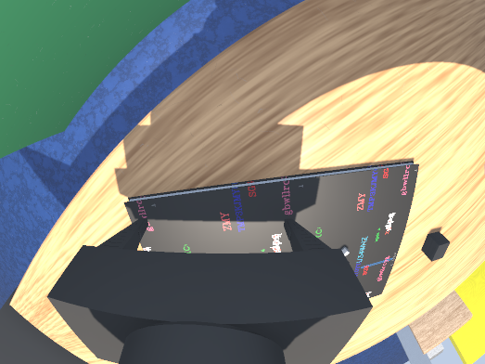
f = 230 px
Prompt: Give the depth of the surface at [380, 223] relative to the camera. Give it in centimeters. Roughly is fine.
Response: Approximately 18 cm.

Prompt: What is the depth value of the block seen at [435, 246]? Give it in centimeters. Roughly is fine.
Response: 19 cm, roughly.

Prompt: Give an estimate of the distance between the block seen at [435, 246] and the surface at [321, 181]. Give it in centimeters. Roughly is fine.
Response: Approximately 18 cm.

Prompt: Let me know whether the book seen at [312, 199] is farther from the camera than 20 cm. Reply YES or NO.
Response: NO.

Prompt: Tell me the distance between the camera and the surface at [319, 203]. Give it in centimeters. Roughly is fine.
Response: Approximately 17 cm.

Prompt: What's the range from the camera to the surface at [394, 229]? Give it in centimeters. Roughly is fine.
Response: It's roughly 18 cm from the lens.

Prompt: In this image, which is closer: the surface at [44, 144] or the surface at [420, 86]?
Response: The surface at [420, 86], by the look of it.

